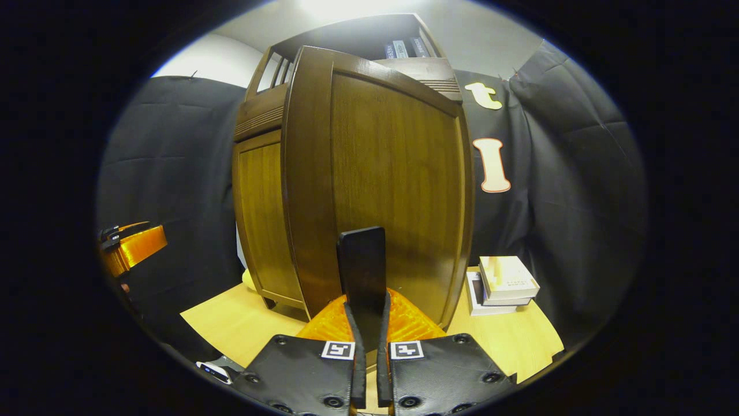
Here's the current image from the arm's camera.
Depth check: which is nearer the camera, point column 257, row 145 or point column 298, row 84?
Point column 298, row 84
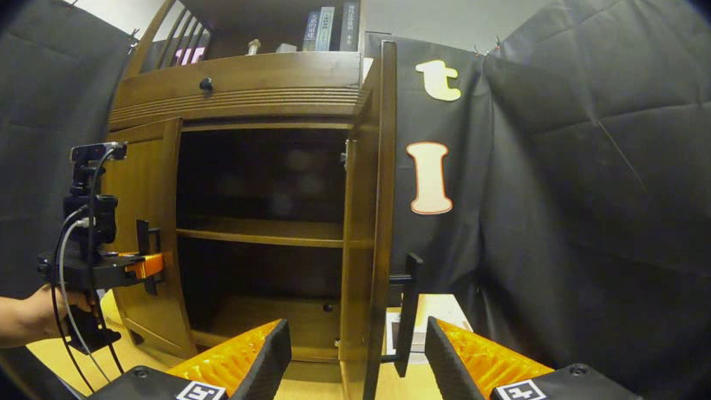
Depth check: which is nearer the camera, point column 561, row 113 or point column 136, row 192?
Point column 136, row 192
